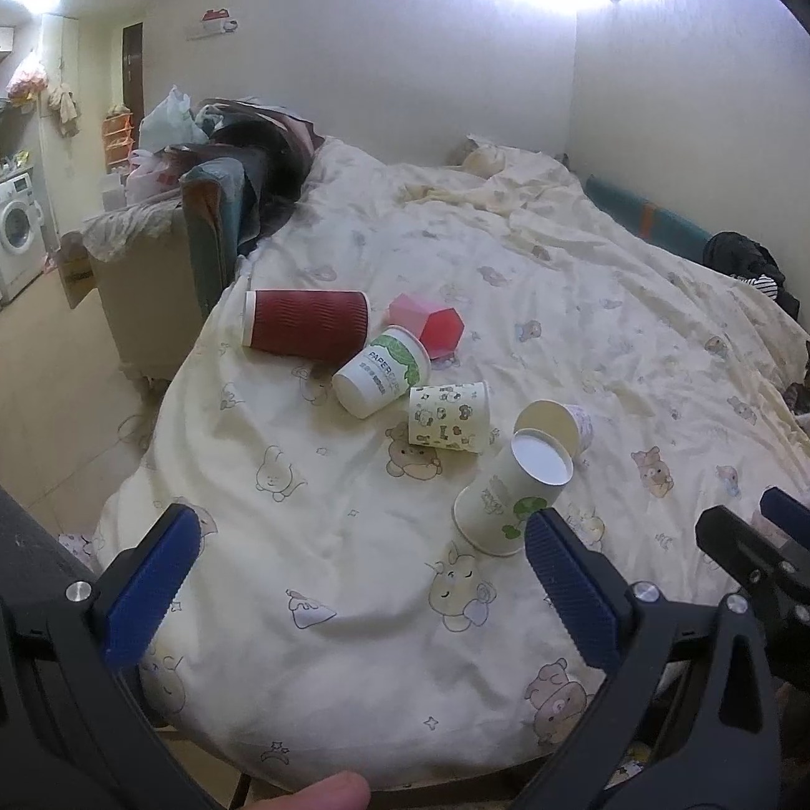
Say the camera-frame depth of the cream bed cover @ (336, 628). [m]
0.19m.
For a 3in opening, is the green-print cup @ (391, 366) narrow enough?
Yes.
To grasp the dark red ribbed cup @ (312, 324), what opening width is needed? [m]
0.07m.
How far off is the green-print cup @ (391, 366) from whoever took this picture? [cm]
37cm.
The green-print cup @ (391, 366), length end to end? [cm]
10cm.
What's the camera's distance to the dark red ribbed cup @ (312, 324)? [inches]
15in.
